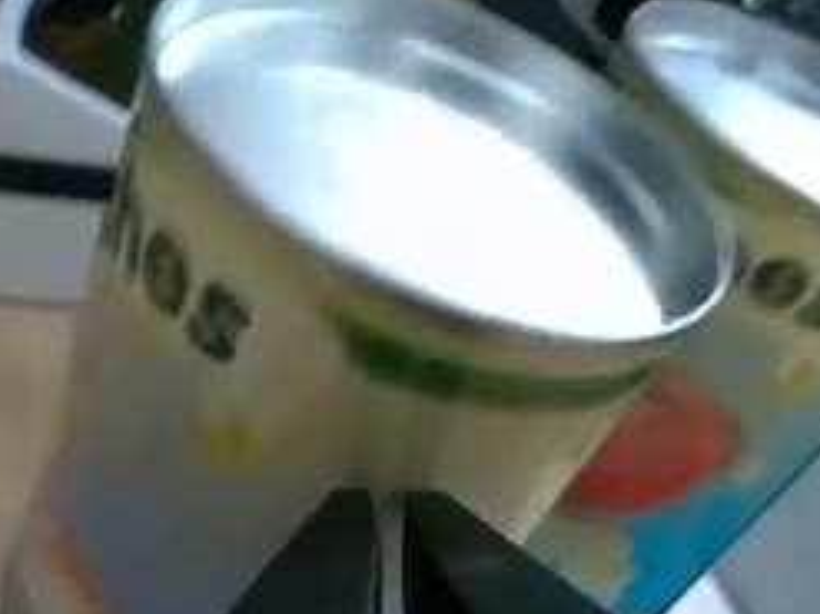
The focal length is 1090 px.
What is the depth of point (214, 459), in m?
0.114
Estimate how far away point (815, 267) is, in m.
0.148
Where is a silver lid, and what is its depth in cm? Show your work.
Location: (400, 124)
Opposite edges: (161, 13), (720, 292)
Apparent size = √((720 - 161)² + (292 - 13)²) = 625 px
Physical size ≈ 7.1 cm
Depth = focal length · physical size / apparent size = 1090 · 7.1 / 625 = 12.4 cm
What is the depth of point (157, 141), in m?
0.110
